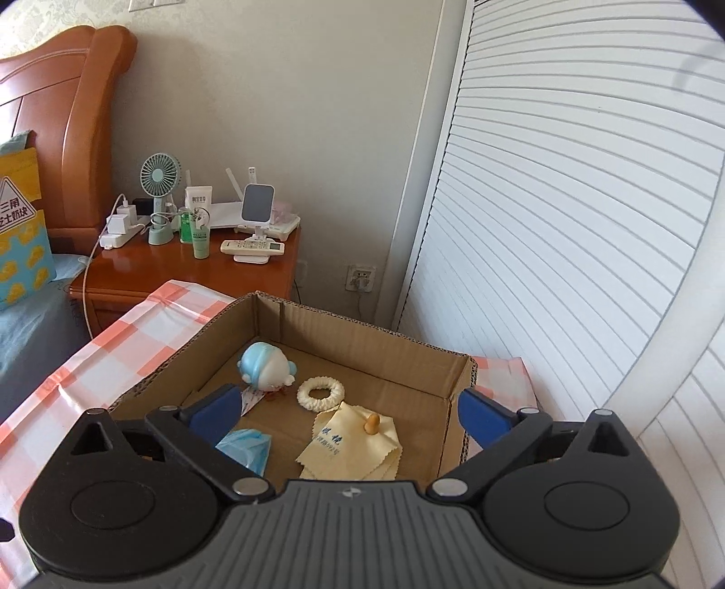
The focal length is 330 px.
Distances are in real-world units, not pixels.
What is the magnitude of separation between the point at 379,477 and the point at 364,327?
0.495 ft

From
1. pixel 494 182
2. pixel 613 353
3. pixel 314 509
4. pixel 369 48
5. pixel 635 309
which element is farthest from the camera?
pixel 369 48

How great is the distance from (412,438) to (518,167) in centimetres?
44.3

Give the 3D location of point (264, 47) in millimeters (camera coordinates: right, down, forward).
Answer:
(-217, -660, 636)

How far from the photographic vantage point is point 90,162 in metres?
0.556

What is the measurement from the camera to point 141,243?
681 mm

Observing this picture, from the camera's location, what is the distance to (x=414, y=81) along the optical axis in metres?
0.717

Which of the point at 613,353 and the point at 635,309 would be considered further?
the point at 613,353

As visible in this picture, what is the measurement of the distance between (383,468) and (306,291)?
841 millimetres

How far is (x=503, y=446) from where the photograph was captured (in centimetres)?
7.2

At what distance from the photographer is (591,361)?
0.307 m

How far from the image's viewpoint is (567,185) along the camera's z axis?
355 mm

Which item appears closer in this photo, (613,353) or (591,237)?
(613,353)

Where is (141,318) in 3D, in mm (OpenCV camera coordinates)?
(-285, 11, 396)

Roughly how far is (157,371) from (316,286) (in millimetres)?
821

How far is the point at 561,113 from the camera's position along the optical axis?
34.3 centimetres

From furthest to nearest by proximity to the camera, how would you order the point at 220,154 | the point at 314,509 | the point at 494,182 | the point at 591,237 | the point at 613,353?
the point at 220,154 > the point at 494,182 > the point at 591,237 > the point at 613,353 > the point at 314,509

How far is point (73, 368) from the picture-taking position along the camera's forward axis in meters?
0.298

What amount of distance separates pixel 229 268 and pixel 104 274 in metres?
0.284

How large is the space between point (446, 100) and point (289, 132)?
0.417 metres

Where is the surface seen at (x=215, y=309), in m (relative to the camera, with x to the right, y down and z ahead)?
(-0.187, -0.002, 0.441)

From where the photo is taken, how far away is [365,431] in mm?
292

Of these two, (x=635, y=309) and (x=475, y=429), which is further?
(x=635, y=309)
